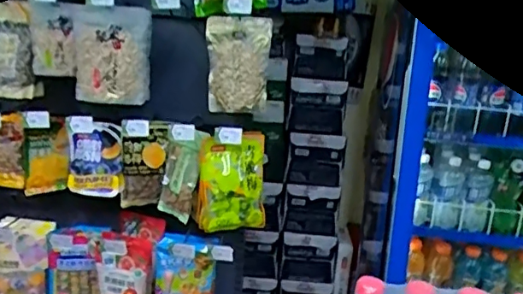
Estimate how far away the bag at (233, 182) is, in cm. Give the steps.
Endpoints: (243, 132), (243, 227)
True size: about 25.2 cm
Apparent size = 227 - 132 = 95 px
Focal length: about 550 px
Depth = focal length * true size / apparent size = 550 * 25.2 / 95 = 145.9 cm
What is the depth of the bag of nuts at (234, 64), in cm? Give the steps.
Endpoints: (237, 16), (237, 113)
True size: about 24.5 cm
Apparent size = 113 - 16 = 97 px
Depth = focal length * true size / apparent size = 550 * 24.5 / 97 = 138.9 cm
